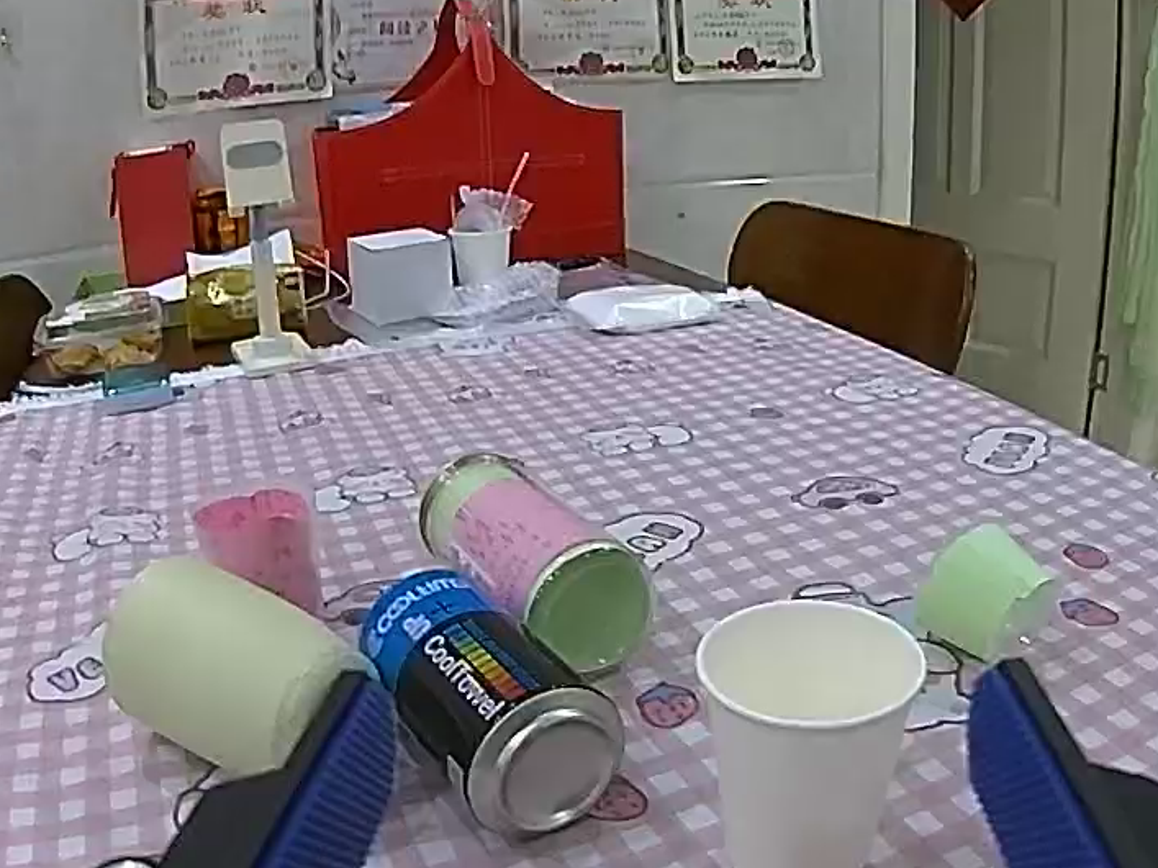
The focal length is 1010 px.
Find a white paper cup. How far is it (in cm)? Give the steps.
Position in the image: (805, 745)
Endpoints: (716, 762), (906, 731)
Size in the image = √((906 − 716)² + (762 − 731)²) = 193 px
Actual size ≈ 6.0 cm
Distance = focal length × actual size ÷ size in the image = 1010 × 6.0 ÷ 193 = 31.4 cm
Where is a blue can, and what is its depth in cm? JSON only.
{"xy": [487, 703], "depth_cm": 33.7}
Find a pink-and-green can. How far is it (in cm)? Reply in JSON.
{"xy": [536, 547], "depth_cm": 44.4}
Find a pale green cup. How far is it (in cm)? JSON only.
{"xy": [228, 687], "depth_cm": 34.5}
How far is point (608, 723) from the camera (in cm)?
35.4
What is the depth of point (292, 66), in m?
1.313
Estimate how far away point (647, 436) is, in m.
0.745
